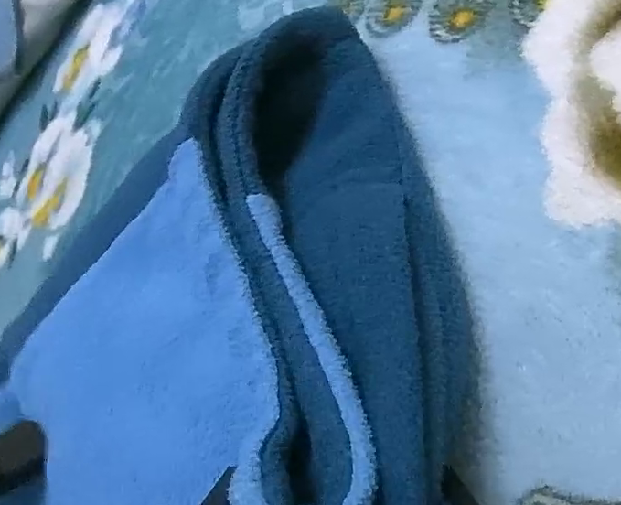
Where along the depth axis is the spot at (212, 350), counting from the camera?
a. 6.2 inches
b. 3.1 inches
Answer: a
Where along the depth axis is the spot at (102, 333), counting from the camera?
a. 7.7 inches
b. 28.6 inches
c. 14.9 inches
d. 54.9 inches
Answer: a
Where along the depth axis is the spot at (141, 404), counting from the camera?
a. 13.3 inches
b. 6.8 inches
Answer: b
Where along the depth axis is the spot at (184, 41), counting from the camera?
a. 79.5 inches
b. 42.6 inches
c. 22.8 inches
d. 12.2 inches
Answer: d
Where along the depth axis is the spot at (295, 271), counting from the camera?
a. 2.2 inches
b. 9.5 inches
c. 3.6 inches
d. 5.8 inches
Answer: d
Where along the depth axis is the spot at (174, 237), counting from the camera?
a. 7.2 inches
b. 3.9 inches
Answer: a
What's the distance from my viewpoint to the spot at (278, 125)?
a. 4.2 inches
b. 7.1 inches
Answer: b
